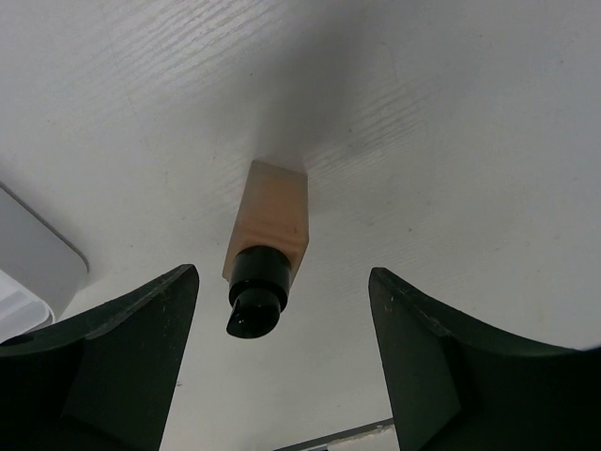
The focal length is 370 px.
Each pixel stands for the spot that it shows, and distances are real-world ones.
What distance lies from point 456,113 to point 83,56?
0.18 meters

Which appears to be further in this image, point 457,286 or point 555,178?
point 457,286

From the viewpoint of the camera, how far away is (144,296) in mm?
106

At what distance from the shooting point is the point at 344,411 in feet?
1.09

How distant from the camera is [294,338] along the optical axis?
0.28 metres

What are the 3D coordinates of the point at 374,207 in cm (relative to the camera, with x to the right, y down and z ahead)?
(4.5, -1.4, 21.3)

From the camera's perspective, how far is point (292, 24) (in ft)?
0.53

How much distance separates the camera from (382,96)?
17.8 centimetres

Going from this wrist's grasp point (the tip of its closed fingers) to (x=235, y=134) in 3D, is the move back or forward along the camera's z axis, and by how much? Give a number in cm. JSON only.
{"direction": "forward", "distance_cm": 4.0}

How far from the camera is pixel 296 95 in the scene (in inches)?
7.01

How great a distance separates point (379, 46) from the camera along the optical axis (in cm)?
16.6

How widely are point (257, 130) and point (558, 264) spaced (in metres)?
0.21

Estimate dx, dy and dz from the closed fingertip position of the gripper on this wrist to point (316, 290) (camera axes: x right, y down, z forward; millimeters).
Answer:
(19, 23, 100)

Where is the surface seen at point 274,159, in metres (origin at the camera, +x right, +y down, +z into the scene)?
(-0.012, -0.039, 0.196)

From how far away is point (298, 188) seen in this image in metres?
0.18

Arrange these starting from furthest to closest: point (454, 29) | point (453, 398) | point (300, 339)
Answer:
1. point (300, 339)
2. point (454, 29)
3. point (453, 398)

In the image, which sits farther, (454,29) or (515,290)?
(515,290)

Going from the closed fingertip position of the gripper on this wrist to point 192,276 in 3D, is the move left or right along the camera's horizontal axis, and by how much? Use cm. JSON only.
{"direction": "left", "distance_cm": 3.6}

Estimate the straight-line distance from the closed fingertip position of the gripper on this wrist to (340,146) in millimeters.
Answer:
80

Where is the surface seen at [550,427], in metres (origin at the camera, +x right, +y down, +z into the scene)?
(0.035, 0.027, 0.049)

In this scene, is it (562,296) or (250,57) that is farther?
(562,296)

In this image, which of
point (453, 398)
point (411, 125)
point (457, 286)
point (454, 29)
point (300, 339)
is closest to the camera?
point (453, 398)

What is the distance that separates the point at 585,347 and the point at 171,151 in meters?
0.33

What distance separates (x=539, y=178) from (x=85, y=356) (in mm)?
226

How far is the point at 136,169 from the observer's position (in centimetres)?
20.0

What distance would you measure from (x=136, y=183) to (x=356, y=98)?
12.7 cm

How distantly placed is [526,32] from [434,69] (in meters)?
0.04
